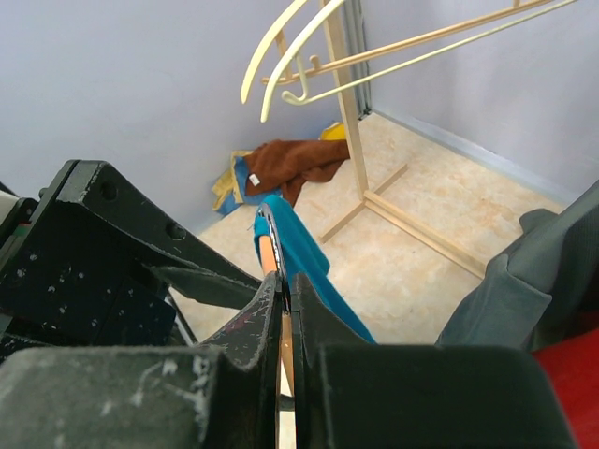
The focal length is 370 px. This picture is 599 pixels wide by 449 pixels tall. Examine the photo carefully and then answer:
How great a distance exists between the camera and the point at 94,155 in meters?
0.711

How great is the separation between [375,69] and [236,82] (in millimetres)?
392

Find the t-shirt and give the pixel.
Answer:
(299,243)

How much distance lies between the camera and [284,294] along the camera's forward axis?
0.120m

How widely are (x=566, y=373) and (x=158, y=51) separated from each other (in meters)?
0.748

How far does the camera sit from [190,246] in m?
0.164

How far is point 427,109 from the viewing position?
909mm

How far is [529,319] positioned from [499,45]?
0.620m

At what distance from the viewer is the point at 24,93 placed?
591mm

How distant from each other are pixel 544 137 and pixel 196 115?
70.4cm

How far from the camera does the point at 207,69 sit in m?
0.746

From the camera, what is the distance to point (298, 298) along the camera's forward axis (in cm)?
11.1

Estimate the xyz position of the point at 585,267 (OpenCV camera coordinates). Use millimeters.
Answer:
(179, 25, 226)

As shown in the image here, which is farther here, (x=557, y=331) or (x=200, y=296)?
(x=557, y=331)

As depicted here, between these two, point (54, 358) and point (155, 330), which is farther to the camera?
point (155, 330)

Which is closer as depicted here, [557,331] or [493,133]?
[557,331]

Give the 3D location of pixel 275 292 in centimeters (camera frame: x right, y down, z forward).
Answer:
(-0.8, 2.1, 11.7)

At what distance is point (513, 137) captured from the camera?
2.478 ft
